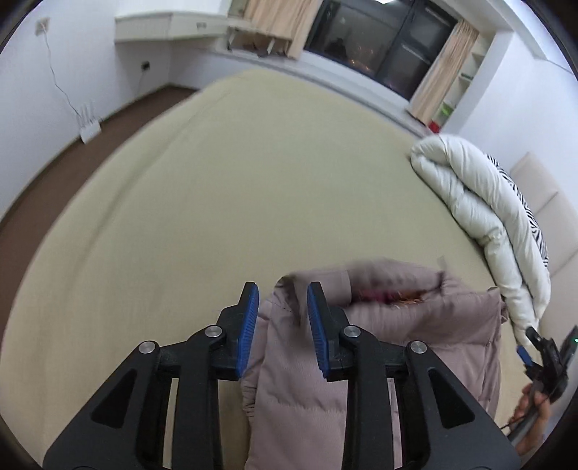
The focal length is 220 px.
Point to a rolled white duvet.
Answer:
[477,202]

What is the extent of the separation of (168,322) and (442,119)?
3101mm

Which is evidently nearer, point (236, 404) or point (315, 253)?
point (236, 404)

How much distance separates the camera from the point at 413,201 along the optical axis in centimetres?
64.3

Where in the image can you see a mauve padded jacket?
(415, 325)

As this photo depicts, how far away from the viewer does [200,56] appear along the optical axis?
1.45 meters

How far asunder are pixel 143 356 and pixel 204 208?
323 mm

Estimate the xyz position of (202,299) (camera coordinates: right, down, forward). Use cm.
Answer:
(-10.3, 8.6, 27.2)

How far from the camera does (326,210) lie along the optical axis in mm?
458

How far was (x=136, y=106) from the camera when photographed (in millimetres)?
1371

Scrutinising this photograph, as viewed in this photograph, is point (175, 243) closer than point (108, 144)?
Yes

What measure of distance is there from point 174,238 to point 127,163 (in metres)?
0.22

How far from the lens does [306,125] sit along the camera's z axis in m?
0.69

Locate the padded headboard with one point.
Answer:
(542, 191)

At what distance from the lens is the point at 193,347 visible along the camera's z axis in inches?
2.65

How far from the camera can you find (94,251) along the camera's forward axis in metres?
0.25

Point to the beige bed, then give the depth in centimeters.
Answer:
(217,202), 37.6 centimeters

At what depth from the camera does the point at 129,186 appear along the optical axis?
1.088 feet

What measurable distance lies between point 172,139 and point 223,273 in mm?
350

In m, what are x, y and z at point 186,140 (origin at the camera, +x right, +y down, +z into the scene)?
(-0.218, -0.215, 0.454)

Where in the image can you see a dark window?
(379, 40)

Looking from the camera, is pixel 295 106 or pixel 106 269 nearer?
pixel 106 269
